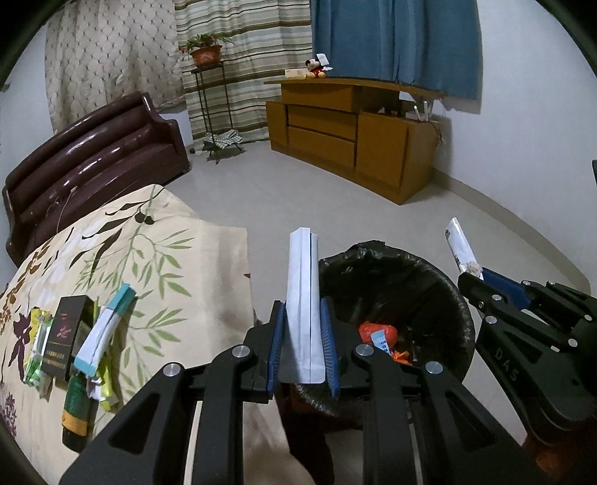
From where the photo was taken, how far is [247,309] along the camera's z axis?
191 mm

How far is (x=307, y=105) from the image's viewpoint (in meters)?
1.326

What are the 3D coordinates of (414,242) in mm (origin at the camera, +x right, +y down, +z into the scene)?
(550, -41, 1031)

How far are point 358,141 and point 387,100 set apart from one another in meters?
0.361

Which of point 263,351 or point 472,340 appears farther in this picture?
point 472,340

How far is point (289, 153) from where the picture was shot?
1825 mm

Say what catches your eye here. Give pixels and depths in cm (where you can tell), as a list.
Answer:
- dark green tube [76, 410]
- black-lined trash bin [439, 275]: 27.6 cm
- orange wrapper [388, 332]: 31.3 cm
- black box [65, 331]
- floral-clothed bench [168, 261]: 18.6 cm
- white-and-teal carton [104, 328]

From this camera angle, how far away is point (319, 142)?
147.5cm

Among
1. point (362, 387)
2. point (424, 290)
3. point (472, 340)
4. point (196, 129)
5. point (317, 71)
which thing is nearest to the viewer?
point (362, 387)

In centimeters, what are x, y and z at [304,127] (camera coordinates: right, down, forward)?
(1.5, -90.1, 150.6)

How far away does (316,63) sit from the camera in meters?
1.242

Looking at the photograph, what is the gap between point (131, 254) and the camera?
0.201 metres

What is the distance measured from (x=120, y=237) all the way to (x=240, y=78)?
2253 mm

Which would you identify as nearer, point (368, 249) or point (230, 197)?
point (368, 249)

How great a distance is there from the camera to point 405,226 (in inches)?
43.93

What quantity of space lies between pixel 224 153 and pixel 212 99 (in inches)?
23.52

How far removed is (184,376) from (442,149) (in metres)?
1.761

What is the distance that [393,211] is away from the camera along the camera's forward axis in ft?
3.993
